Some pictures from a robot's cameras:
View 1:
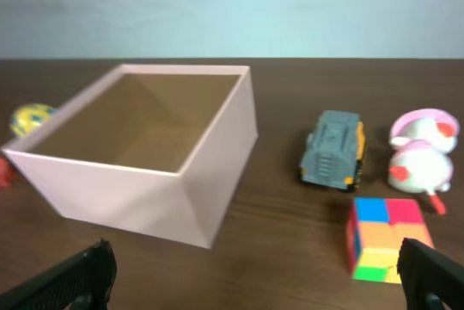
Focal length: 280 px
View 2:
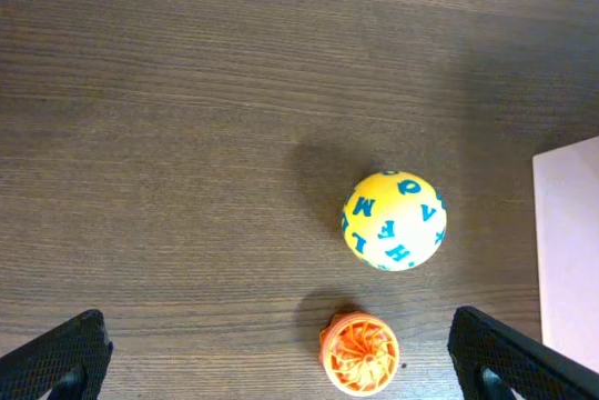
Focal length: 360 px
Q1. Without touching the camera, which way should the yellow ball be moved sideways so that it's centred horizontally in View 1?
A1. right

